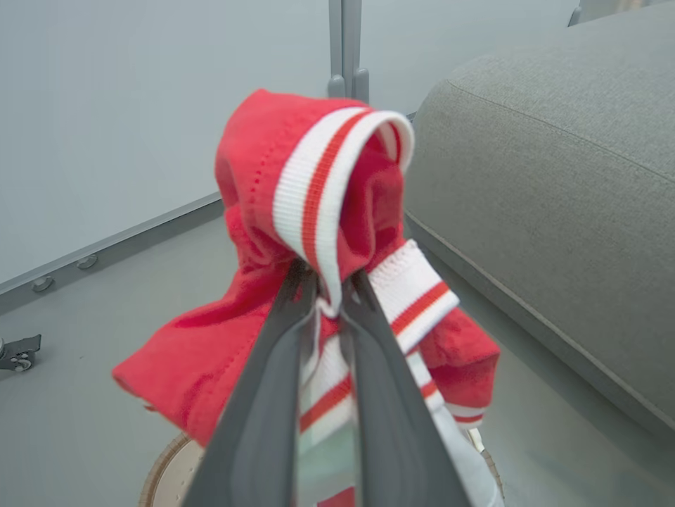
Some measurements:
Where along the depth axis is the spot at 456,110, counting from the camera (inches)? 17.7 inches
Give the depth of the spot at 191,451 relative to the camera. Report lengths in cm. 33.5 centimetres
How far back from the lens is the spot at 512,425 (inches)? 18.9 inches
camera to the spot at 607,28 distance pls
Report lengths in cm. 49.9 centimetres
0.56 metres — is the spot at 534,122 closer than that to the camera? yep
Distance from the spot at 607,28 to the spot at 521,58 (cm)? 18.5 centimetres
